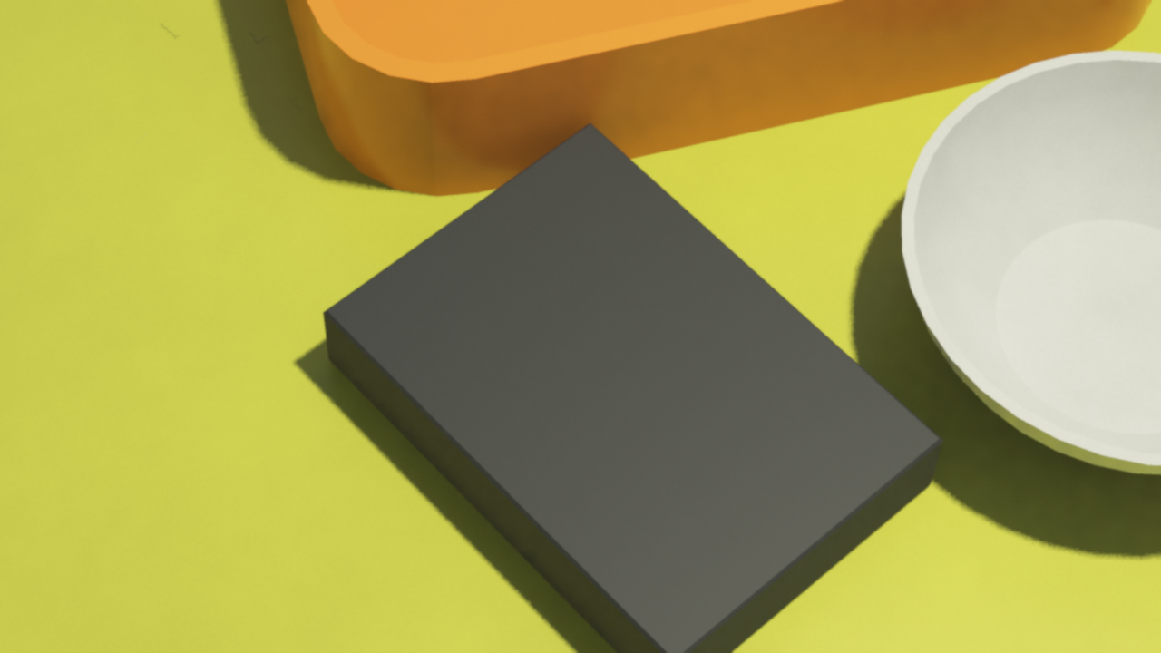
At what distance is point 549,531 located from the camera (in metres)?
0.57

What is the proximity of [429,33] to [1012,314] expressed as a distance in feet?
0.58

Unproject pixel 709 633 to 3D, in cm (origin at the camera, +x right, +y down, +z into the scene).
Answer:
(3.0, 7.0, 56.2)

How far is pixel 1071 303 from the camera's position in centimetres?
63.6

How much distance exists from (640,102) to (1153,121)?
134mm

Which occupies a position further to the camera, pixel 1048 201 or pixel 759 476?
pixel 1048 201

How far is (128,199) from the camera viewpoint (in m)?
0.65

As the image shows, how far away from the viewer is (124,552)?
0.60 m

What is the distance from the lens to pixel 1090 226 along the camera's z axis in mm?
649

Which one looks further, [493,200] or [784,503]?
[493,200]

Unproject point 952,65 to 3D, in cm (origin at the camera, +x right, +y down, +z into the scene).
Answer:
(10.1, -7.1, 66.9)

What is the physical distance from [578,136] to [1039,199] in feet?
0.40

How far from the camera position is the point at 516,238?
619mm

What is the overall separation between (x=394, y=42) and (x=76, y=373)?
13.0 cm

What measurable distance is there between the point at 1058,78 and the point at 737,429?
0.13m

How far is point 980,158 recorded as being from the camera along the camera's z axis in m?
0.64

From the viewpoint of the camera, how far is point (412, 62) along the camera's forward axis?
0.62 m

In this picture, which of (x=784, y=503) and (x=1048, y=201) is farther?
(x=1048, y=201)

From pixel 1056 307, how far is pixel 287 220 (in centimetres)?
20.2

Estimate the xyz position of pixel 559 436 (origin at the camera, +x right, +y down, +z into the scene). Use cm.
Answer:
(-0.5, 2.6, 58.9)

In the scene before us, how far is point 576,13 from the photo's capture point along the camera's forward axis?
0.69 metres
